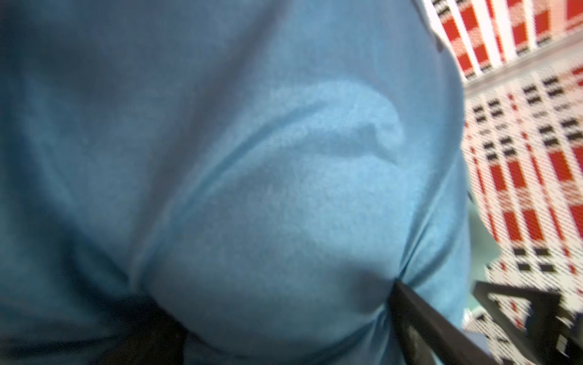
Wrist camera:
Now find how far the spot at (411, 288) is from the spot at (164, 316). I need it in cm. A rough figure will do.
Answer: 10 cm
Now find how far the spot at (514, 226) is from the spot at (479, 36). I need it in cm. A rough figure will do.
Answer: 44 cm
Now find how far the spot at (471, 94) is from the spot at (328, 46). I need it in cm. A rough figure will do.
Answer: 79 cm
What's the depth to the spot at (164, 316)? I need it in cm. A rough figure will do.
Answer: 8 cm
Next: depth of the spot at (471, 94) minus depth of the spot at (411, 288). I need it in cm. A rough figure will do.
Answer: 52 cm
Along the viewing direction, how far away is the spot at (479, 36)? I need it in cm. A rough figure will do.
Answer: 50 cm
distance camera the spot at (328, 46)
I need it in cm. A rough figure will do.
Answer: 6 cm
